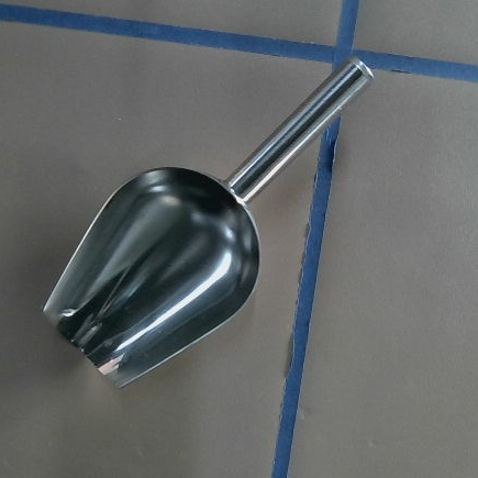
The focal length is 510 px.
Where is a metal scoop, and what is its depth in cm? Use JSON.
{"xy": [162, 268], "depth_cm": 29.9}
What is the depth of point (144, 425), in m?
0.336
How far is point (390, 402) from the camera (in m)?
0.331
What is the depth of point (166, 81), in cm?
31.9
